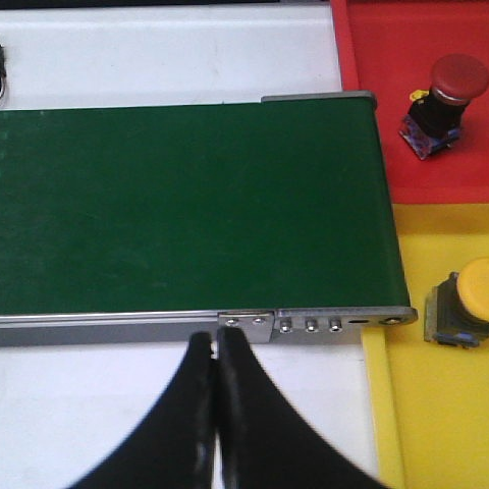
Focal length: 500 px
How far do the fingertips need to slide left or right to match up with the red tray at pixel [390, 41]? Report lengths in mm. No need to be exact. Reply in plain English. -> 155 millimetres right to line up with the red tray at pixel [390, 41].
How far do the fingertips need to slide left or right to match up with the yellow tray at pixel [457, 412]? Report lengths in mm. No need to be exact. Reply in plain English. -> 151 millimetres right to line up with the yellow tray at pixel [457, 412].
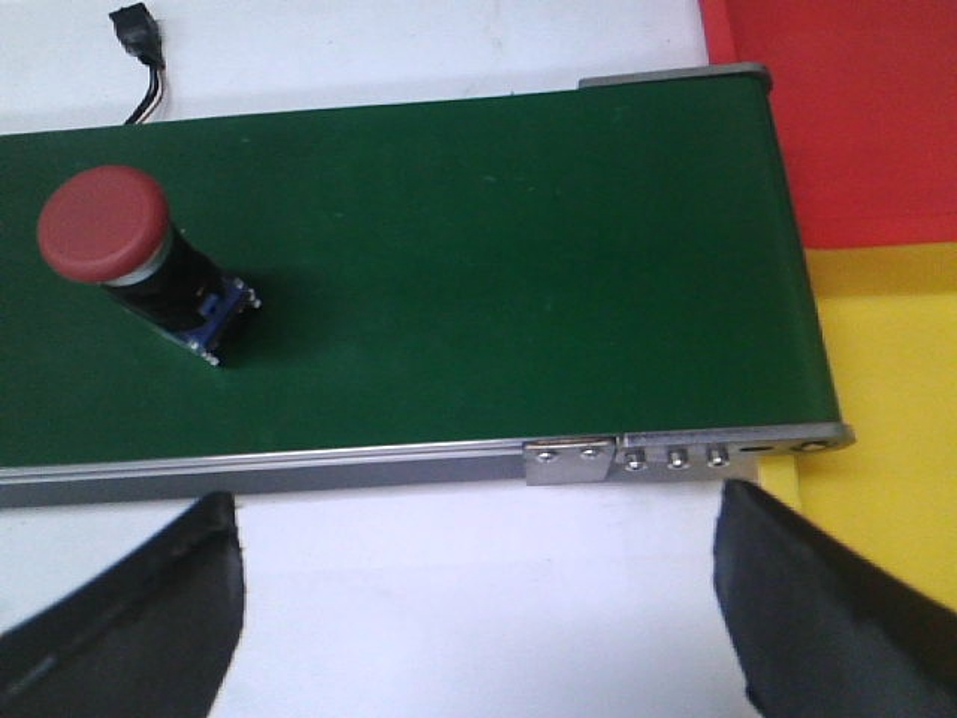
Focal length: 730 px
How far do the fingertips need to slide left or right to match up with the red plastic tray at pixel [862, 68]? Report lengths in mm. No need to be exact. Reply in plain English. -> 194 millimetres right to line up with the red plastic tray.
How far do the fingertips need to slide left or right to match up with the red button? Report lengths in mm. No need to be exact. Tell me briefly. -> 105 millimetres left to line up with the red button.
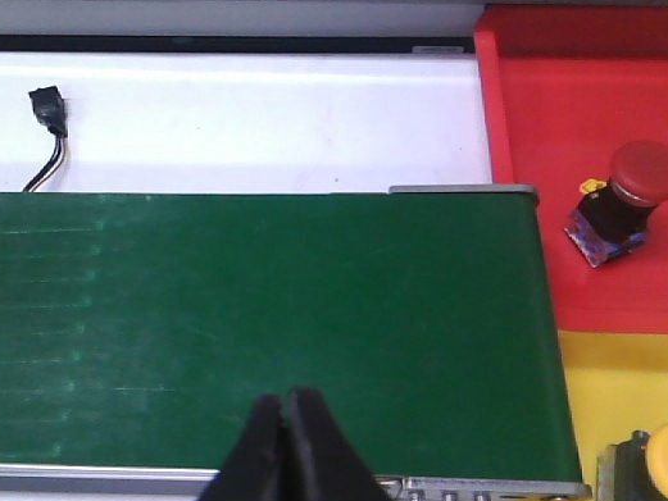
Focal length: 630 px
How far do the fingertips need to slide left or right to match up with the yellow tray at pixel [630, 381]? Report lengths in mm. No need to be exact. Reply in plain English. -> 190 millimetres right to line up with the yellow tray at pixel [630, 381].
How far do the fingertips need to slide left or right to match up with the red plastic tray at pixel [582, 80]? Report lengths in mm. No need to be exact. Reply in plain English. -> 211 millimetres right to line up with the red plastic tray at pixel [582, 80].
